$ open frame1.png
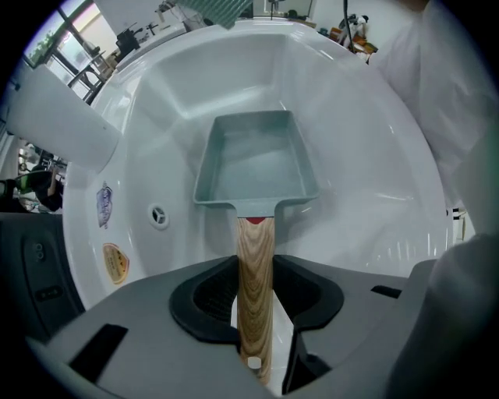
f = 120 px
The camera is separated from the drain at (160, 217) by 10.3 centimeters.
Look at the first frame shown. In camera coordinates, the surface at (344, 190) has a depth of 16.0 centimeters.
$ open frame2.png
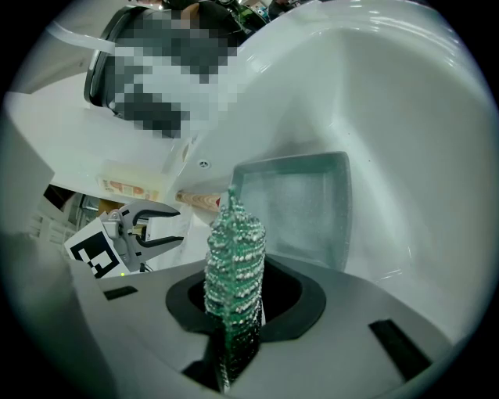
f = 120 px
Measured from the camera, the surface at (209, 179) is 26.8 centimeters away.
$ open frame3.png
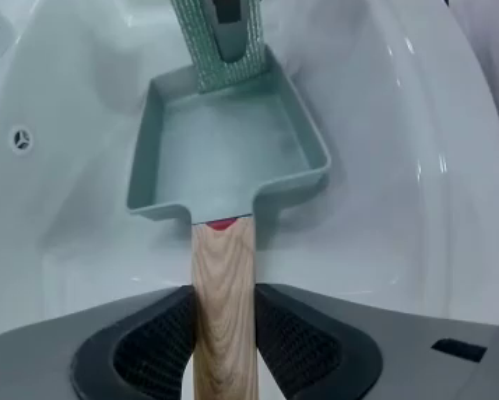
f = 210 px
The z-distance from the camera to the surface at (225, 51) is 17.5 centimeters.
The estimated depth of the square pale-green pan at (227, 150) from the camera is 17.8 centimeters.
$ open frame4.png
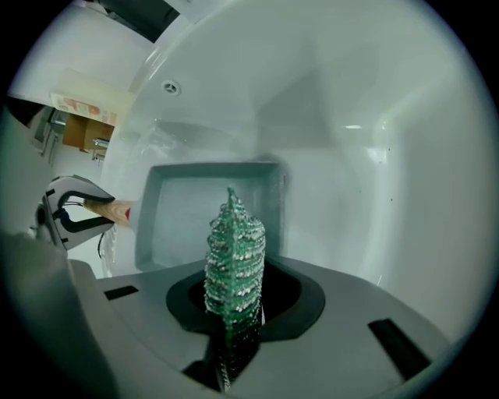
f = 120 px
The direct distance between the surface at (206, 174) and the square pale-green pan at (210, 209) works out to 5.4 centimeters.
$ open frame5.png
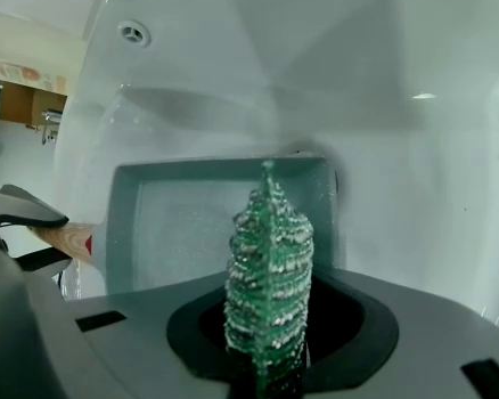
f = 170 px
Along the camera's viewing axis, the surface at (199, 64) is 11.5 centimeters out.
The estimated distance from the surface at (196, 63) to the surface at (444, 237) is 21.8 centimeters.
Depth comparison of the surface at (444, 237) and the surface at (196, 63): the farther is the surface at (196, 63).
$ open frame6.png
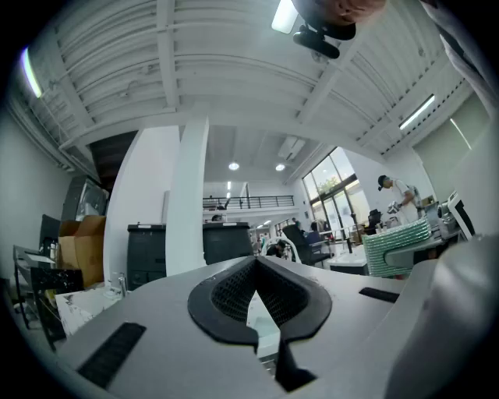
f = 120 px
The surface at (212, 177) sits 592.1 centimeters from the camera.
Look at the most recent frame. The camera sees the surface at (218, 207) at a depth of 594.9 centimeters.
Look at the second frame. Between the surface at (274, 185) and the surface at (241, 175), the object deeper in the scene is the surface at (241, 175).
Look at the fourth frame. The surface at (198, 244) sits 15.2 centimeters from the camera.
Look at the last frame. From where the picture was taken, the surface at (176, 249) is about 66.1 centimeters away.
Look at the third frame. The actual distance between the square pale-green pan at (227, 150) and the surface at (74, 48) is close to 21.5 centimeters.
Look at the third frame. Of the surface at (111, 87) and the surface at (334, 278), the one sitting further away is the surface at (111, 87).
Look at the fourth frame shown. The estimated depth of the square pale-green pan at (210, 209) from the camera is 16.3 centimeters.
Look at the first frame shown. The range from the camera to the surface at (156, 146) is 12.7 centimeters.
